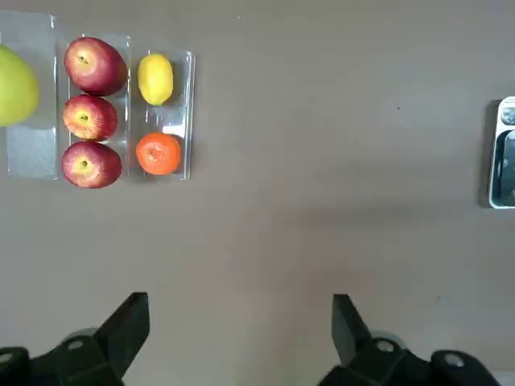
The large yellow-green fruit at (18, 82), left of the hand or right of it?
Left.

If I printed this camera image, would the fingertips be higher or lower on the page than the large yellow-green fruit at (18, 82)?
Lower.

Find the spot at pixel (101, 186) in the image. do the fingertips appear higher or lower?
Lower.

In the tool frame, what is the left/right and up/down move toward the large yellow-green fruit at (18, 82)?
30.3 cm left and 16.6 cm up.

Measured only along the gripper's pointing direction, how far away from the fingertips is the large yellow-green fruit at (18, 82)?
About 25.8 cm.

